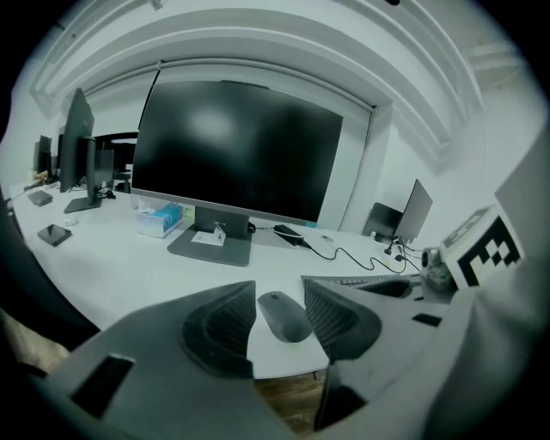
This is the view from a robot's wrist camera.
Can you tell how far the point at column 239, row 152 is from the camera?
11 inches

Which is closest to the camera between the mouse @ column 284, row 316 and the point at column 362, row 204?
The mouse @ column 284, row 316

I'm trying to figure out if the point at column 206, row 135 or the point at column 311, row 251 is closer to the camera. Which?
The point at column 206, row 135

